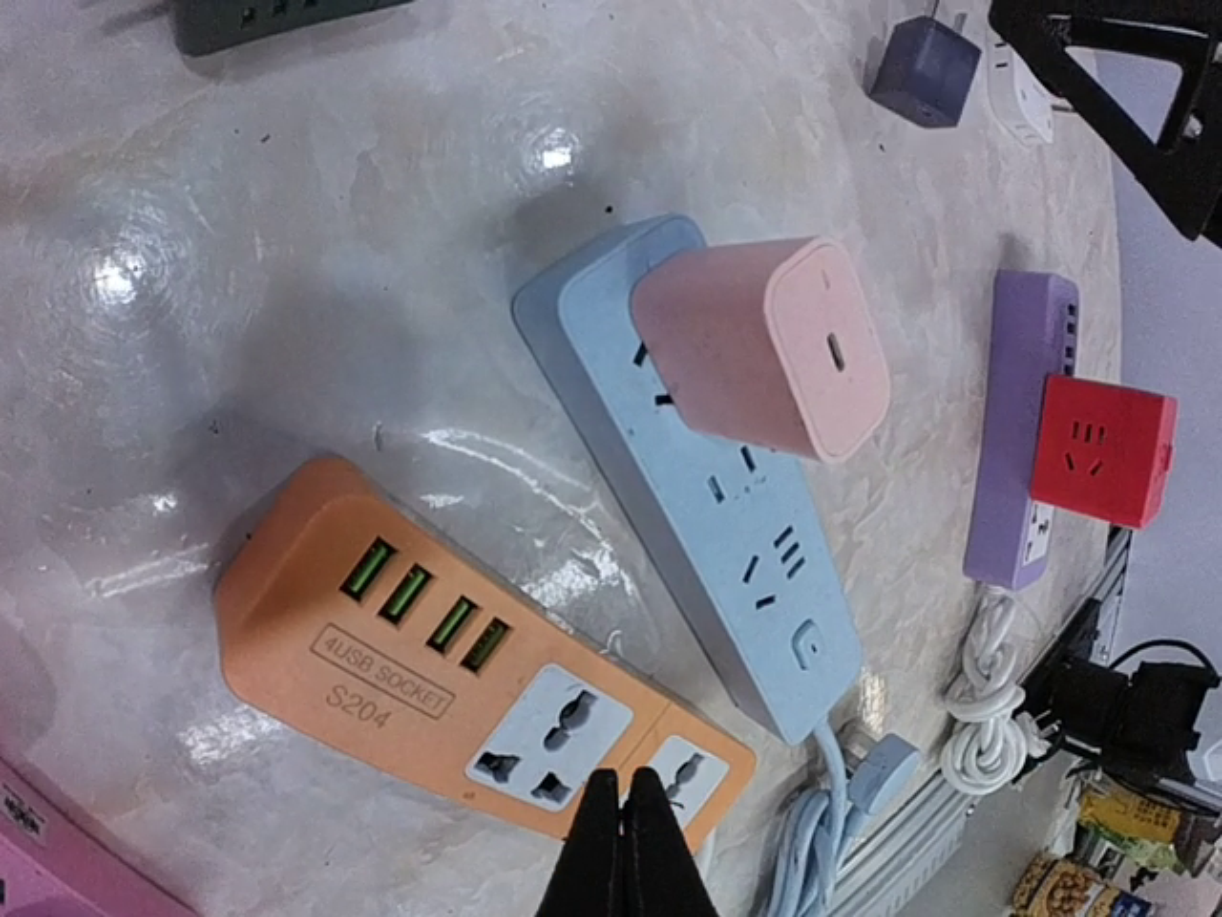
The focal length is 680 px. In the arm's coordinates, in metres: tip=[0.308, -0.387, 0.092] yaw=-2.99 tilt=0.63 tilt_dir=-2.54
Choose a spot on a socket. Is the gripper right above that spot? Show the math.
Socket: at (367, 635)
Going straight down, the gripper lands at: (485, 664)
Offset right in the image ≈ -0.024 m
Offset up in the image ≈ 0.013 m
Image right, in the arm's axes = (cos(yaw), sin(yaw)) = (cos(-2.99), sin(-2.99)) = (-0.989, -0.151)
Image up, in the arm's axes = (-sin(yaw), cos(yaw)) = (0.151, -0.989)
Move = offset right × image right + offset up × image up = -0.024 × (-0.989, -0.151) + 0.013 × (0.151, -0.989) = (0.026, -0.009) m
Target = tip + move = (0.308, -0.387) + (0.026, -0.009) = (0.334, -0.396) m
Length of the move = √(0.026² + (-0.009)²) = 0.028 m
Lined up (within 0.02 m)? 0.028 ≥ 0.02, so no
